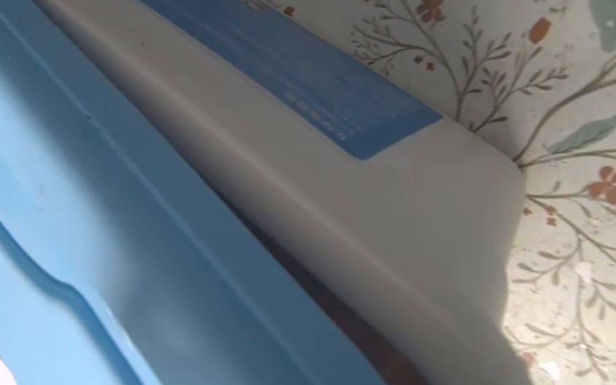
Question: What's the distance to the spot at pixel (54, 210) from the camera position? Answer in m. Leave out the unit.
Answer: 0.096

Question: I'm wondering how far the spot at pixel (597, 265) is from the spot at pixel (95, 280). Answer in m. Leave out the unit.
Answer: 0.224

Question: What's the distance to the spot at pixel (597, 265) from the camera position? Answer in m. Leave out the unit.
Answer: 0.240

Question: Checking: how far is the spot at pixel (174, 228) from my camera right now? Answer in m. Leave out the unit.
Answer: 0.089

